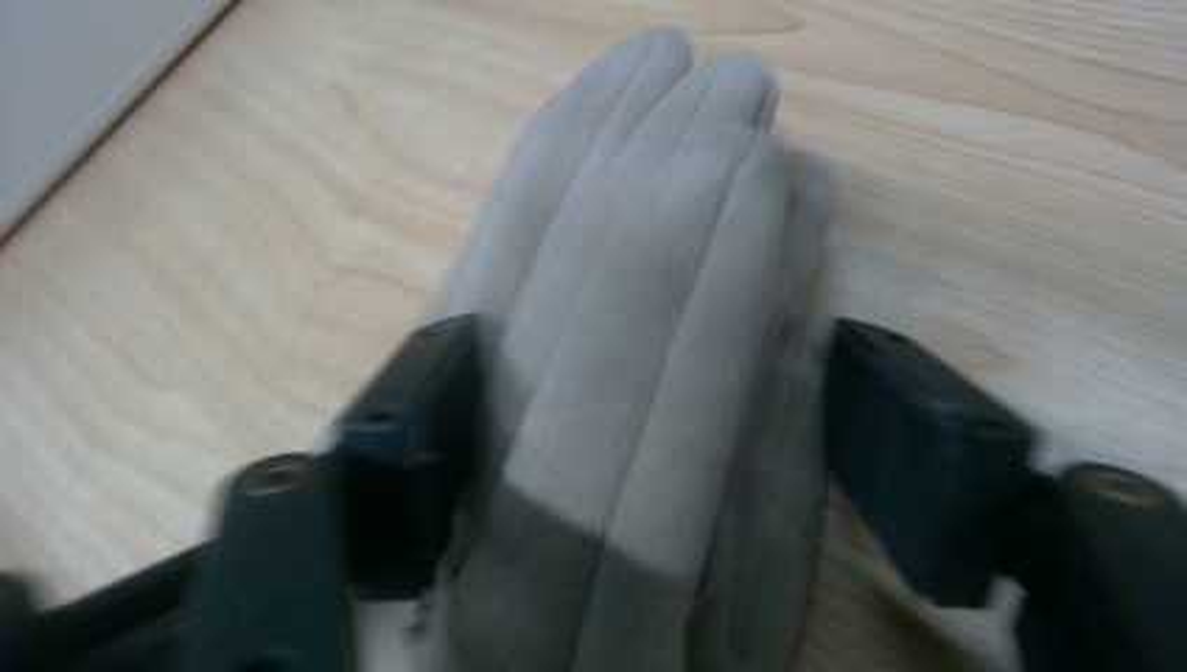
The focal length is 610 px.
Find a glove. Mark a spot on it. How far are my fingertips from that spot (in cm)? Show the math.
Where the fingertips would meet: at (640, 371), depth: about 11.2 cm
Glove: at (636, 261), depth: about 8.6 cm
Forward = object depth - fingertip depth = 8.6 - 11.2 = -2.6 cm
Right of the fingertips: about -0.3 cm
Down from the fingertips: about -1.7 cm
Straight-line distance = sqrt(forward^2 + right^2 + down^2) = sqrt((-2.6)^2 + (-0.3)^2 + (-1.7)^2) = 3.1 cm
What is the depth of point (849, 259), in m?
0.119
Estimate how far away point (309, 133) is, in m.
0.180
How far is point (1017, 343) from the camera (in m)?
0.105
